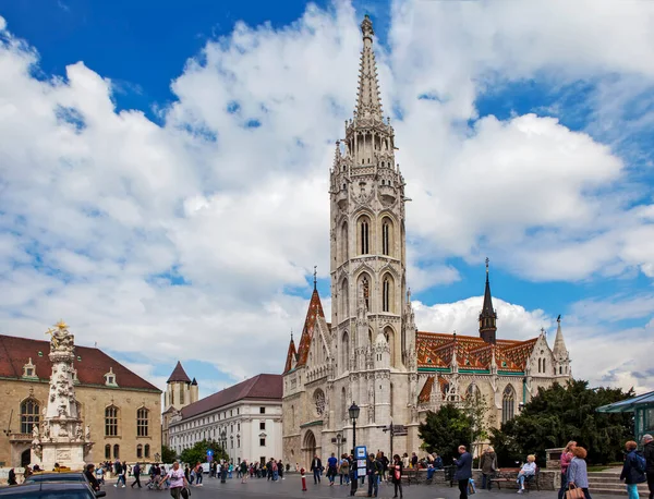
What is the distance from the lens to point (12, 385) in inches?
2470

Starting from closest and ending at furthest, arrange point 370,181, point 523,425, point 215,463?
point 523,425 → point 215,463 → point 370,181

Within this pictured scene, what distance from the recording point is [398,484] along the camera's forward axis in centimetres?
2439

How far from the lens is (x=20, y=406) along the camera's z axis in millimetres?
62812

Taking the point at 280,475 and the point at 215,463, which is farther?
the point at 215,463

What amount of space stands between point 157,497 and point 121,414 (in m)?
42.8

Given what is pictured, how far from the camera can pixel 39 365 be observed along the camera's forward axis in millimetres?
67250

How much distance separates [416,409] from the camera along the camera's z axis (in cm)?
6906

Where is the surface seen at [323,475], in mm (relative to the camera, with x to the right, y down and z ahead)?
(-313, 18540, 61062)

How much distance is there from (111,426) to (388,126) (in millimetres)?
40441

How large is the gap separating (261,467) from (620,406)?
1633 inches

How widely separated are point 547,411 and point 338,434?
27.4 meters

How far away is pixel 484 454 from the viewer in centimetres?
2680

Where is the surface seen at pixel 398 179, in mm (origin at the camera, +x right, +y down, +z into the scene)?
(7212, -7102, 75250)

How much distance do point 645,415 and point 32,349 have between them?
2297 inches

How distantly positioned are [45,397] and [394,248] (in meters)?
34.8

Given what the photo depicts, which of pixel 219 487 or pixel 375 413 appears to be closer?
pixel 219 487

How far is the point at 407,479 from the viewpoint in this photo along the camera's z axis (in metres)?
34.8

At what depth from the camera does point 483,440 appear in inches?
2702

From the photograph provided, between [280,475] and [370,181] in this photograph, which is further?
[370,181]

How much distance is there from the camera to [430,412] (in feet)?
195

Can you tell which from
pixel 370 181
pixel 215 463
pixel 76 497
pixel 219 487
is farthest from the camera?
pixel 370 181

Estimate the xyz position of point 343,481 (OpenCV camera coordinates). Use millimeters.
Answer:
(922, 12641, 40656)
